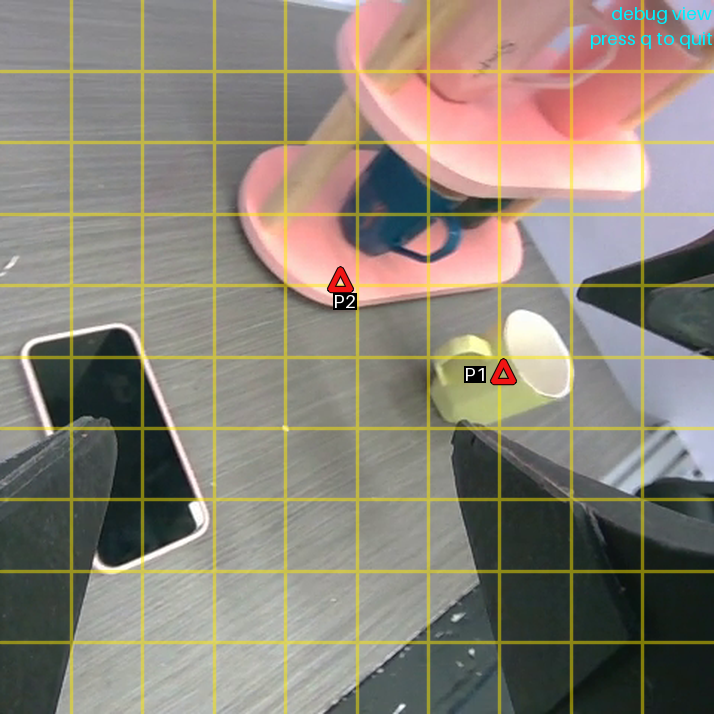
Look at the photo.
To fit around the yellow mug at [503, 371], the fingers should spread 7.8 cm.
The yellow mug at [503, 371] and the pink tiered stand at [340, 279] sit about 16.6 cm from each other.
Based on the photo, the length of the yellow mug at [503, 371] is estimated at 12.7 cm.
